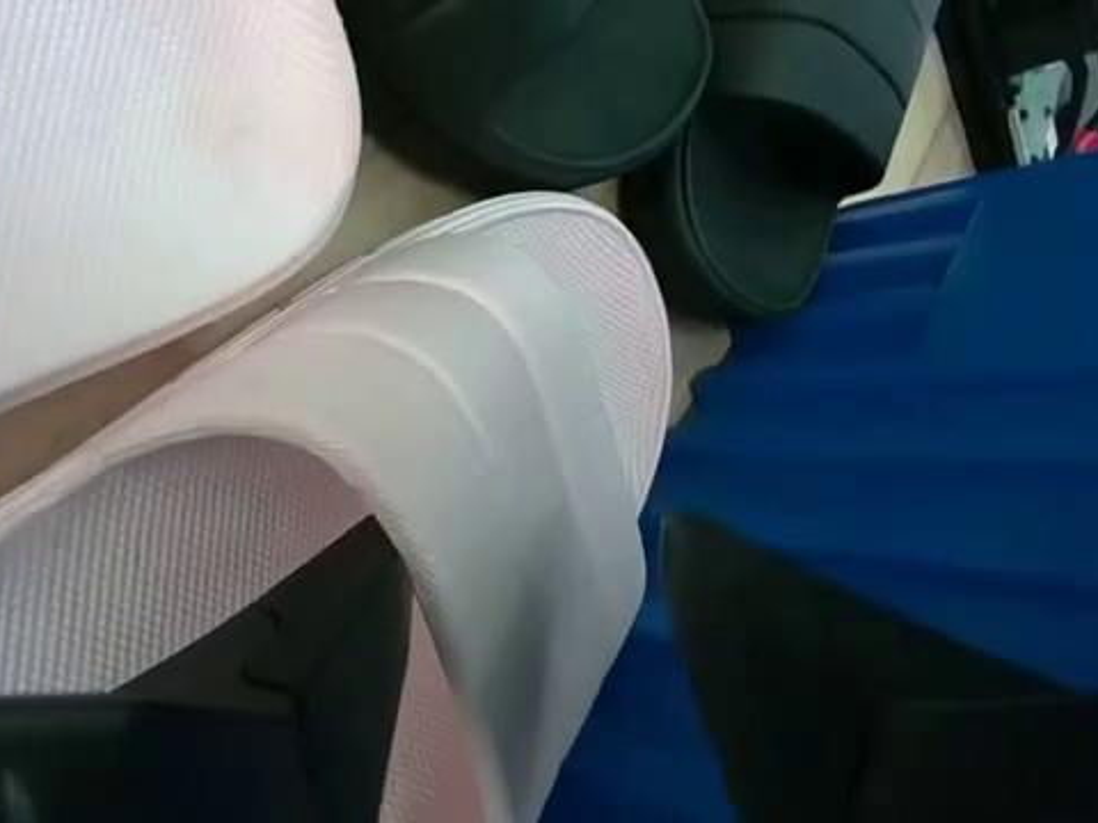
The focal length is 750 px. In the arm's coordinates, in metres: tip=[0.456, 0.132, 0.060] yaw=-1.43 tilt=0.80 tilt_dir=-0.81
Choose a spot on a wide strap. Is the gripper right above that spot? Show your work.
Wide strap: pixel (513, 435)
Spot straight below the gripper: (512, 529)
Error right in the picture: about 0.004 m
Error up in the picture: about 0.016 m
Picture right, in the arm's axes = (cos(yaw), sin(yaw)) = (cos(-1.43), sin(-1.43)) = (0.140, -0.990)
Picture up, in the arm's axes = (-sin(yaw), cos(yaw)) = (0.990, 0.140)
Move = error right * picture right + error up * picture up = 0.004 * (0.140, -0.990) + 0.016 * (0.990, 0.140) = (0.016, -0.002) m
New position = tip + move = (0.456, 0.132) + (0.016, -0.002) = (0.472, 0.130) m
Length of the move = sqrt(0.016^2 + (-0.002)^2) = 0.016 m
Lined up (within 0.02 m)? 0.016 < 0.02, so yes
